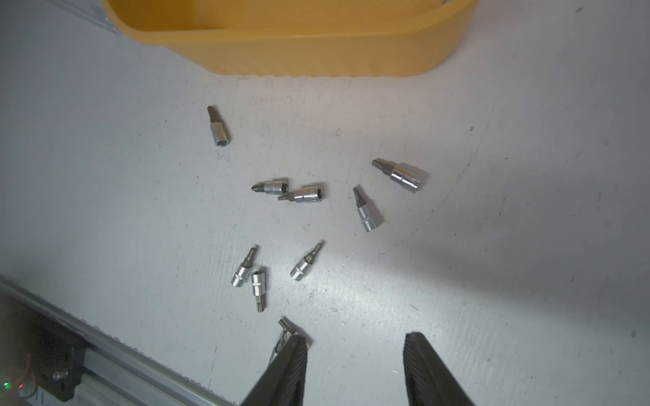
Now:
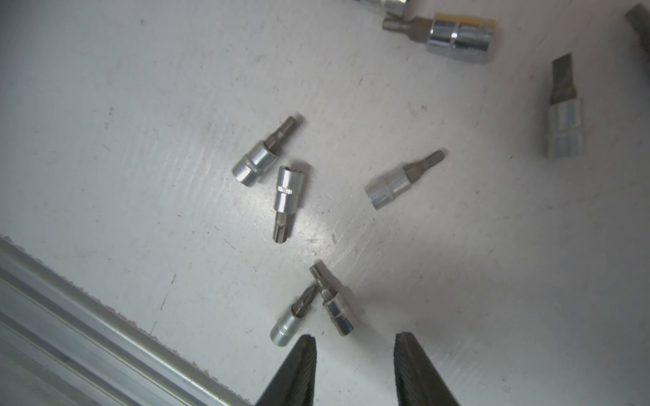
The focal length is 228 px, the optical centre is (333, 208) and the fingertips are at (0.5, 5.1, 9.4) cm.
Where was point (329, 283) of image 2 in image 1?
[290, 327]
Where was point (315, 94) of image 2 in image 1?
[261, 233]
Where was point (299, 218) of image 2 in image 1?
[268, 295]
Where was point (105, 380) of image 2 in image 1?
out of view
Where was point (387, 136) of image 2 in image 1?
[297, 242]
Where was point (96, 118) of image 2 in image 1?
[171, 273]
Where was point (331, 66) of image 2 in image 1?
[265, 219]
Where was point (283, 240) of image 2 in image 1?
[262, 310]
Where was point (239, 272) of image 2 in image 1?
[246, 335]
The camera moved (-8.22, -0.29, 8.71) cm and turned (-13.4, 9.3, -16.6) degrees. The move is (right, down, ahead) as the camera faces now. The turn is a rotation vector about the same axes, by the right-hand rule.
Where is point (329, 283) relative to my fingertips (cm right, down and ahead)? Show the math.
Same point in image 1: (290, 327)
Lens distortion: small
With the camera's turn undone = (290, 327) rotated by (13.4, -9.3, 16.6) degrees = (231, 249)
Shift in x = 231 − 329 = -98 px
Pixels from centre = 231 − 333 = -102 px
Depth = (focal length × move right − pixels from centre × move ahead) / shift = (228 × (-8.22) − (-102) × 8.71) / (-98) = (-1874.16 − (-888.42)) / (-98) = -985.74 / (-98) = 10.1 cm
Right of the camera ≈ -0.1 cm
Down from the camera ≈ 3.1 cm
From the fingertips = (right, down, depth) − fingertips = (-0.1, 3.1, 10.1) − (0.5, 5.1, 9.4) = (-0.6, -2.0, 0.7) cm
Between the fingers? maybe
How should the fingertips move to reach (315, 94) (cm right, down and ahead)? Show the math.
Same point in image 1: (261, 233)
Lens distortion: small
With the camera's turn undone = (261, 233) rotated by (13.4, -9.3, 16.6) degrees = (220, 151)
Shift in x = 220 − 315 = -95 px
Pixels from centre = 220 − 333 = -113 px
Depth = (focal length × move right − pixels from centre × move ahead) / shift = (228 × (-8.22) − (-113) × 8.71) / (-95) = (-1874.16 − (-984.23)) / (-95) = -889.93 / (-95) = 9.4 cm
Right of the camera ≈ -0.7 cm
Down from the camera ≈ -4.4 cm
From the fingertips = (right, down, depth) − fingertips = (-0.7, -4.4, 9.4) − (0.5, 5.1, 9.4) = (-1.2, -9.5, 0.0) cm
Between the fingers? no
